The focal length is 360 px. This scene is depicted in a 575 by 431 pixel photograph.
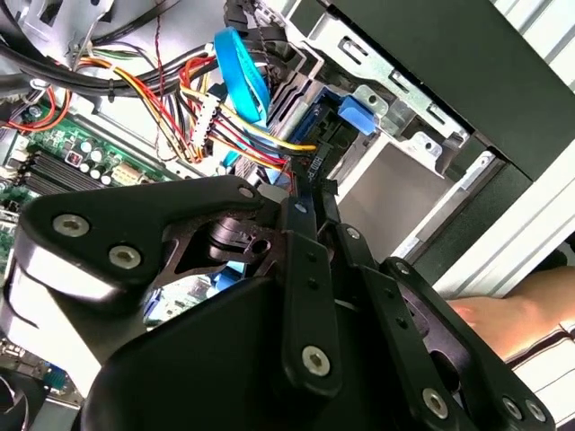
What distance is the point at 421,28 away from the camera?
0.132 meters

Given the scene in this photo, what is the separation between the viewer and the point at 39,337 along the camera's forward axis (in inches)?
2.85

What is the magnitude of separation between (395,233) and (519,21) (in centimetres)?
24.7

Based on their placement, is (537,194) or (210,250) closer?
(210,250)

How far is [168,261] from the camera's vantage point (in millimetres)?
95

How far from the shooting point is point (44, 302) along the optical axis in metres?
0.067

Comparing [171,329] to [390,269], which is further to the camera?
[390,269]

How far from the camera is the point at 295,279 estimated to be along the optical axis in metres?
0.081

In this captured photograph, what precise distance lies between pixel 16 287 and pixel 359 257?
0.293 feet

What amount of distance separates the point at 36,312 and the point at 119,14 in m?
0.272

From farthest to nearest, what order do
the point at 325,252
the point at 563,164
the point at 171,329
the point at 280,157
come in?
the point at 563,164, the point at 280,157, the point at 325,252, the point at 171,329

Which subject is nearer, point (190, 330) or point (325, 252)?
point (190, 330)

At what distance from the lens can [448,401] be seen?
0.226 feet

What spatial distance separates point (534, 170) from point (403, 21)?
93mm

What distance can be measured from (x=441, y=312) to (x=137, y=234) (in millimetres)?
88

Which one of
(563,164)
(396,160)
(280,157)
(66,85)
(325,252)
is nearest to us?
(325,252)

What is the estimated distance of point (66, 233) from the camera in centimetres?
6.7

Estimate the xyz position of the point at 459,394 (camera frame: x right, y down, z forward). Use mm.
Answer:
(45, 47, 91)

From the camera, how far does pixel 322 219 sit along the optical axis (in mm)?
136

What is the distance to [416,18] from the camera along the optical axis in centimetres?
13.1

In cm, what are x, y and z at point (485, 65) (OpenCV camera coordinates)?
(8.0, -5.9, 14.0)

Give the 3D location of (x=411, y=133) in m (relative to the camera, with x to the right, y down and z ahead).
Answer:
(0.059, -0.038, 0.167)

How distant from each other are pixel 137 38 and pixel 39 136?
11.2cm
